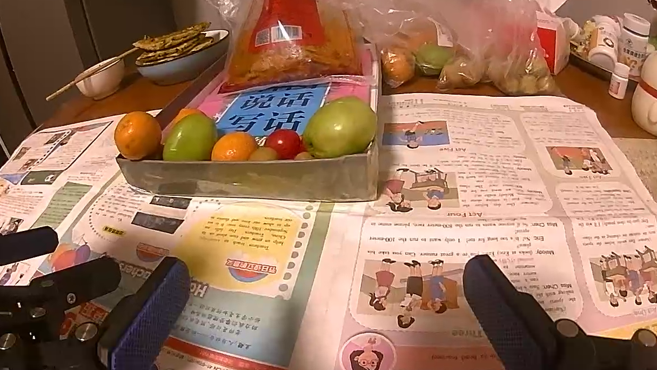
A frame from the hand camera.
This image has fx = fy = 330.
width across the green fruit seen at (342, 127):
1.9 inches.
the large orange seen at (234, 146) or the green fruit seen at (342, 127) farther away:
The large orange.
